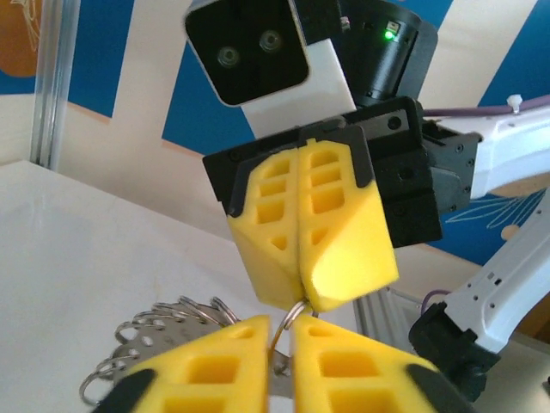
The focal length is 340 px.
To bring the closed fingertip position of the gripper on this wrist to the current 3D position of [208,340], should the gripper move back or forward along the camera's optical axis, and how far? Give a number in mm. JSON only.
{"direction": "back", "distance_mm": 18}

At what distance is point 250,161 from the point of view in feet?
0.46

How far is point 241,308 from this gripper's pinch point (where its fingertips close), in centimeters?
44.0

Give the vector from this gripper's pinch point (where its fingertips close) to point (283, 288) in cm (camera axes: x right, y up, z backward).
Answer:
(0.1, 1.1, -0.3)

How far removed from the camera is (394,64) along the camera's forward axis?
0.666 feet

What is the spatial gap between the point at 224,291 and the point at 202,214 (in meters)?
0.25

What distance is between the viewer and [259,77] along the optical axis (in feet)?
0.47

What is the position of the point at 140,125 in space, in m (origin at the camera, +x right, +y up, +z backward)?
(-0.278, 0.166, -0.691)

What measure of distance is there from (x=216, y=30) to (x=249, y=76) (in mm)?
22

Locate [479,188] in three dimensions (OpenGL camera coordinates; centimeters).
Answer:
(15.9, 1.3, -26.1)

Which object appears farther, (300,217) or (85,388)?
(85,388)

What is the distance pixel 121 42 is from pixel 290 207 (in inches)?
27.10

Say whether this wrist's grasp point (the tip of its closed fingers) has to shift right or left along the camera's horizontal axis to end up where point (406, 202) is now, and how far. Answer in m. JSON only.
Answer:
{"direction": "right", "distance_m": 0.058}

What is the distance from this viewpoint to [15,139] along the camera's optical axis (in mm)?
649

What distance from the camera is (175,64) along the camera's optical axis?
645mm

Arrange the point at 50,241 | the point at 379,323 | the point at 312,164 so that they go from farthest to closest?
the point at 379,323, the point at 50,241, the point at 312,164

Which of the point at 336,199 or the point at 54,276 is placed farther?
the point at 54,276

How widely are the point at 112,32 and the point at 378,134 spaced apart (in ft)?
2.21

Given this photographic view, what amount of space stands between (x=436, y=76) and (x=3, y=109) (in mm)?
778

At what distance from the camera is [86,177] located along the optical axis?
2.440ft

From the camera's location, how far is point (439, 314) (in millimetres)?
407

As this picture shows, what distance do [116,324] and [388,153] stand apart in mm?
386

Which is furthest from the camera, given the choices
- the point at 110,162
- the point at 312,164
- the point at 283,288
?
the point at 110,162

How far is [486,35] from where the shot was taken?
570mm

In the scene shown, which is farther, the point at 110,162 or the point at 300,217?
the point at 110,162

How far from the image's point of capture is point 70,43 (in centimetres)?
64.6

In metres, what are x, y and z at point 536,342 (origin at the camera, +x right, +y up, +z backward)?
(0.571, -0.297, -0.731)
